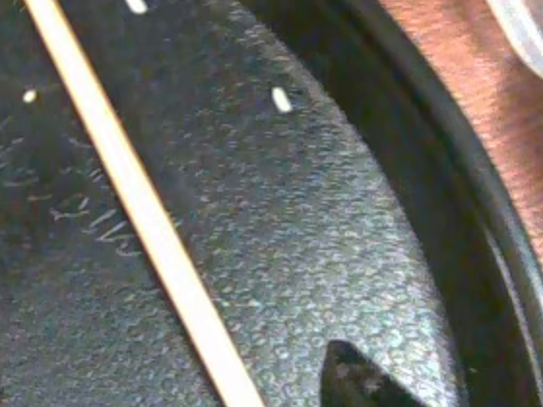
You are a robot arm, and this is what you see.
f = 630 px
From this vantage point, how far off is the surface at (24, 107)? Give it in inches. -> Roughly 5.6 inches from the viewpoint.
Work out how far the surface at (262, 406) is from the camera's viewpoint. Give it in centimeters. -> The depth is 15.5 centimeters.
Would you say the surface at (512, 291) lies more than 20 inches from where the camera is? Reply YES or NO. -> NO.
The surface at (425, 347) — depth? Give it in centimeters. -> It's about 16.7 centimeters away.
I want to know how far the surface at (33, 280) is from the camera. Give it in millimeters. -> Close to 144 millimeters.
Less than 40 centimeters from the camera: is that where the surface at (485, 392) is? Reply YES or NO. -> YES.
